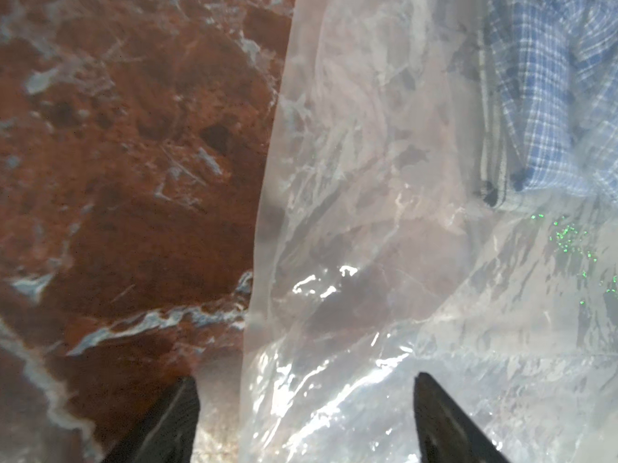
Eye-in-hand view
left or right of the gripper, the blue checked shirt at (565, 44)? Right
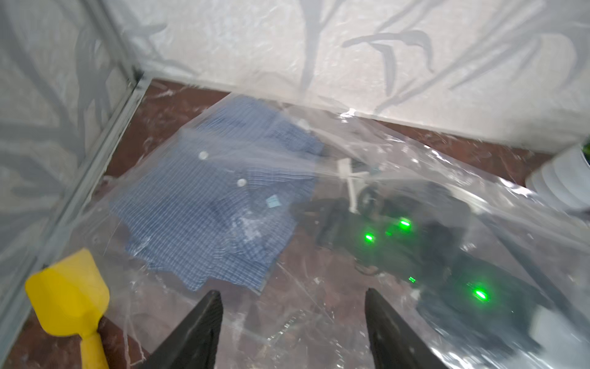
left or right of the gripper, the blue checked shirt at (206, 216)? Left
